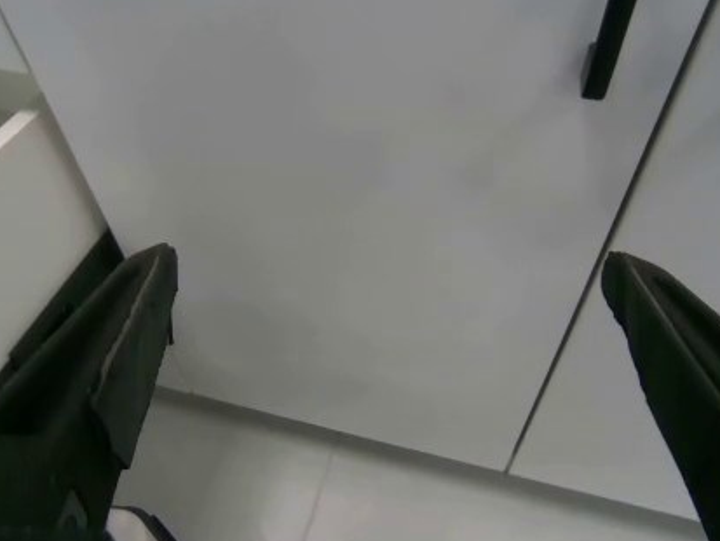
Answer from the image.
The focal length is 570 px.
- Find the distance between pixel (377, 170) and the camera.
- about 36.9 cm
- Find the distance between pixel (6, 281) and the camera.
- about 43.3 cm
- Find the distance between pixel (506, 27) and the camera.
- about 28.4 cm
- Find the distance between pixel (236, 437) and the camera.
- about 75.8 cm
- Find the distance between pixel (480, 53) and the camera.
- about 29.7 cm
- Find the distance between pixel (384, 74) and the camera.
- about 32.1 cm
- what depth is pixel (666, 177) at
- about 31.5 cm
